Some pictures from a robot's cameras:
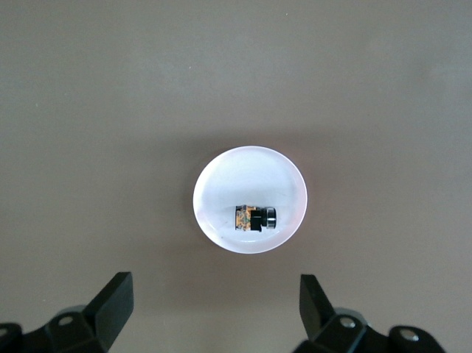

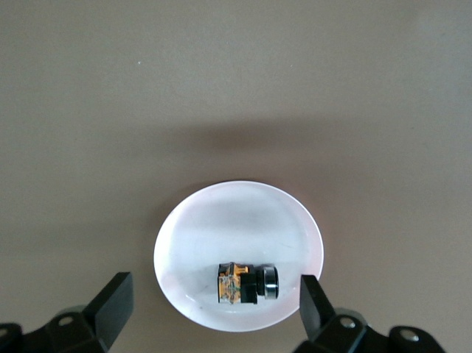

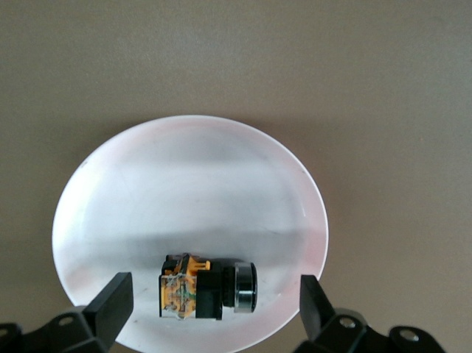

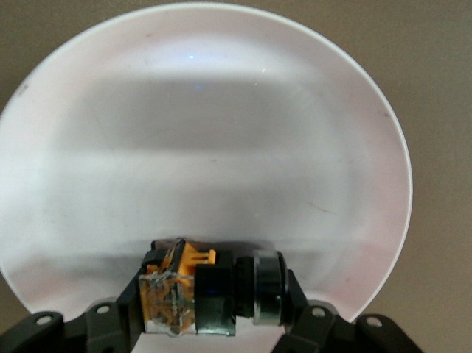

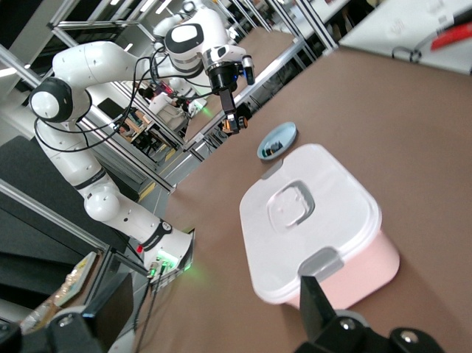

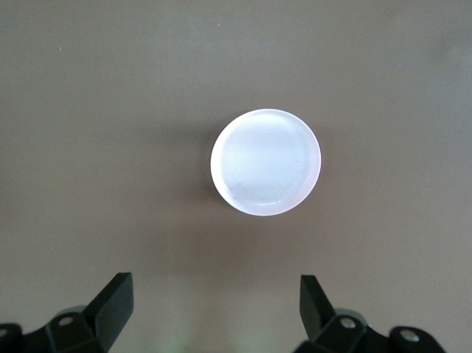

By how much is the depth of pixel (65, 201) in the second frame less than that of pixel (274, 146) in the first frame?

15.5 cm

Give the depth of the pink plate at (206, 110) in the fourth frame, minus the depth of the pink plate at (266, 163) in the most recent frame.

-37.1 cm

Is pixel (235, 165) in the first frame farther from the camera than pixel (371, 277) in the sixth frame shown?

No

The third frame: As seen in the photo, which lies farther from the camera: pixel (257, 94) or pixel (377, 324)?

Pixel (377, 324)

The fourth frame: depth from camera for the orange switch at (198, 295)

12.1 cm

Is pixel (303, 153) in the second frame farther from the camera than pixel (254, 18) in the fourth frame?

Yes

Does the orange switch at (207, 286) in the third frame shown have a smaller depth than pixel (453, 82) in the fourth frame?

No

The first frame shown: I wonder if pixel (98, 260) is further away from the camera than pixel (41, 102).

Yes

